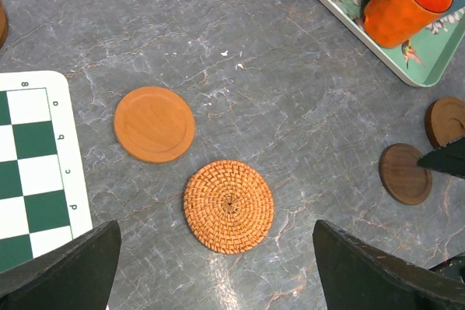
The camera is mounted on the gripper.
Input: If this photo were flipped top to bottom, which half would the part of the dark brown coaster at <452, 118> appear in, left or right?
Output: right
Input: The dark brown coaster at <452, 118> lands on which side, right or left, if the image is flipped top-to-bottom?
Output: right
